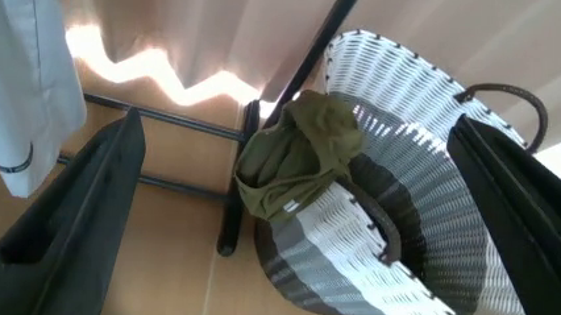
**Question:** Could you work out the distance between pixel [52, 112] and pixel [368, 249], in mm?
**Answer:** Looks like 458 mm.

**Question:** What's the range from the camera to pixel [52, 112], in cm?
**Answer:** Roughly 55.2 cm.

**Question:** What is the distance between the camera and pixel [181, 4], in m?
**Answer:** It's about 0.845 m away.

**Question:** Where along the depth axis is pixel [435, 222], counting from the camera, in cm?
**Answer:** 83.7 cm from the camera.

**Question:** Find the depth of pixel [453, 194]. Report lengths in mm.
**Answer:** Roughly 800 mm from the viewpoint.

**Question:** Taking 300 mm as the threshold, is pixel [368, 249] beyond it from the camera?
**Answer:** Yes

